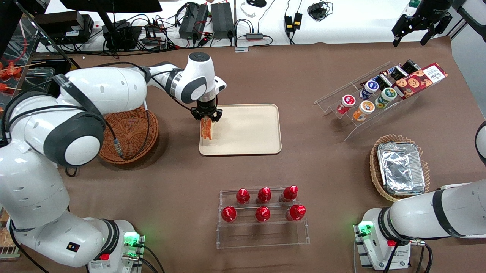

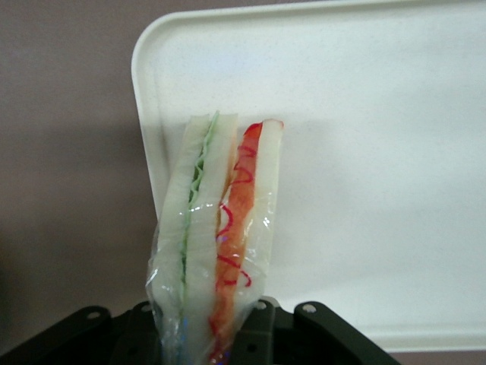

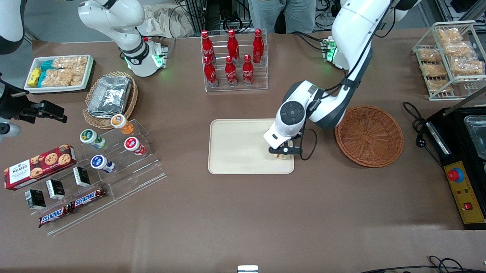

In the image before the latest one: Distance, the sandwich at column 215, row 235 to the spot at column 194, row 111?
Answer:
4.3 inches
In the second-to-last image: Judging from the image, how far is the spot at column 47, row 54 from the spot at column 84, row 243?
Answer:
5.6 inches
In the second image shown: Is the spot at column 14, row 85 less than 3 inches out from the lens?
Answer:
no
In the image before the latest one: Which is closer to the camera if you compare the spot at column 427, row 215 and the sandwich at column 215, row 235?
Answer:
the sandwich at column 215, row 235
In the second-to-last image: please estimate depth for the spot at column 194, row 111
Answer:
7.9 inches
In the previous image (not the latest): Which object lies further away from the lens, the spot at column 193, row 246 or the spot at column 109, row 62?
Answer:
the spot at column 109, row 62
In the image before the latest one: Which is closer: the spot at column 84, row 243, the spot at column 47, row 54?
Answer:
the spot at column 47, row 54
